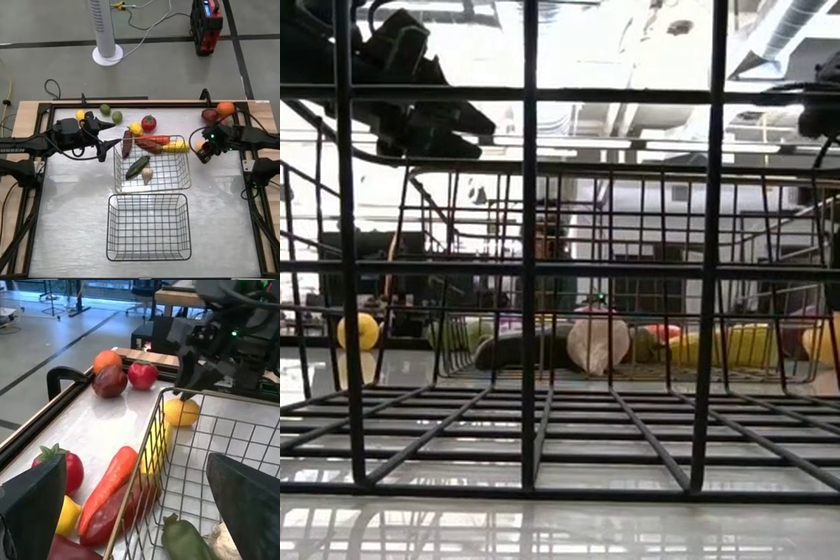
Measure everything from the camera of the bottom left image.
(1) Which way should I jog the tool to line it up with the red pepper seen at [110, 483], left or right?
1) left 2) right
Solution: 1)
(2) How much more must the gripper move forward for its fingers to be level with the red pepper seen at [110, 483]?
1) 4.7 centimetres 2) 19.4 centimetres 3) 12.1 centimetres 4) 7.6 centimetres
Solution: 2)
